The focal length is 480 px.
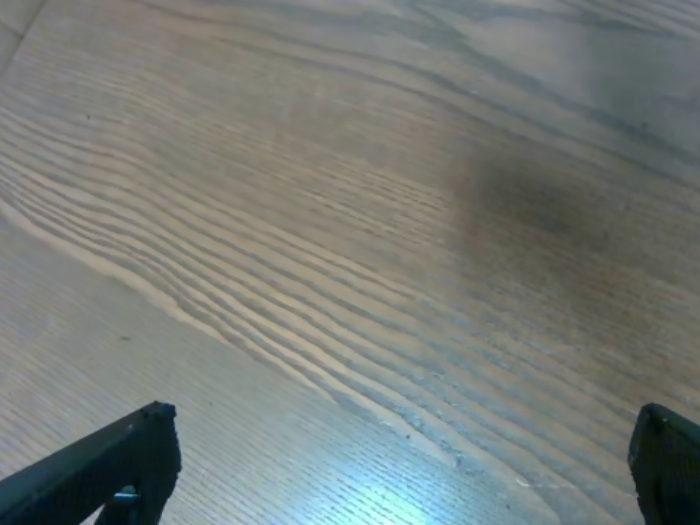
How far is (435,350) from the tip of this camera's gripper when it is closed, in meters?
0.185

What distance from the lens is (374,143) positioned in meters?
0.316

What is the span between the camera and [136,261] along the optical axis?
13.70 inches

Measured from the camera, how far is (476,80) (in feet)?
0.999

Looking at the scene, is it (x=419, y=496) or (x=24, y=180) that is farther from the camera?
(x=24, y=180)

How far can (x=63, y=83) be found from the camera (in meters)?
0.407

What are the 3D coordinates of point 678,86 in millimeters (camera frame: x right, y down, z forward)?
(198, -106, 265)

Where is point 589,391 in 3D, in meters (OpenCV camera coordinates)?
(0.131, 0.070, 0.245)

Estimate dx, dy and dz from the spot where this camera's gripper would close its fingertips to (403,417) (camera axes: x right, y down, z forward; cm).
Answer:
(2.2, 5.6, 17.7)

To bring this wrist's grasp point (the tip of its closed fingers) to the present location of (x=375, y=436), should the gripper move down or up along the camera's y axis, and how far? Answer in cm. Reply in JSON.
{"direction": "down", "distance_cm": 6.7}

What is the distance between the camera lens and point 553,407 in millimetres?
249

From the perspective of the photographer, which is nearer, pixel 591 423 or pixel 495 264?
pixel 591 423

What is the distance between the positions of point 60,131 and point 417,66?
286mm

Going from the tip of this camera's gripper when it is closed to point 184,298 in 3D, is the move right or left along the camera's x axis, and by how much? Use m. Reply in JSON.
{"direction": "left", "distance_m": 0.119}

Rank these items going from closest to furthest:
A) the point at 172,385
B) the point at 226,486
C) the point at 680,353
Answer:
the point at 680,353
the point at 226,486
the point at 172,385

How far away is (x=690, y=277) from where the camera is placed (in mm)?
242

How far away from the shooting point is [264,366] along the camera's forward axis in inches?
11.92

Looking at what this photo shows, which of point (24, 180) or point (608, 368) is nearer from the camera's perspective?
point (608, 368)

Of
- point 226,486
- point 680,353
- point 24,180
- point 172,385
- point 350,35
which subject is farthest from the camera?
point 24,180

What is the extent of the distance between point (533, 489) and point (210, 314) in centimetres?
22.2

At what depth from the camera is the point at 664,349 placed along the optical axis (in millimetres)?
239

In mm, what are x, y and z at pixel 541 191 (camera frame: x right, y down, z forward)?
(116, -43, 276)

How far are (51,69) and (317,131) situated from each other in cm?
24.9

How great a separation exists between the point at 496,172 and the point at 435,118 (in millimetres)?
56

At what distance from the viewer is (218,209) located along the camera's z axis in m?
0.339

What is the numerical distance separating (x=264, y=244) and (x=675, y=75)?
27.9 cm

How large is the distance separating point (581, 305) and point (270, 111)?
0.804 ft
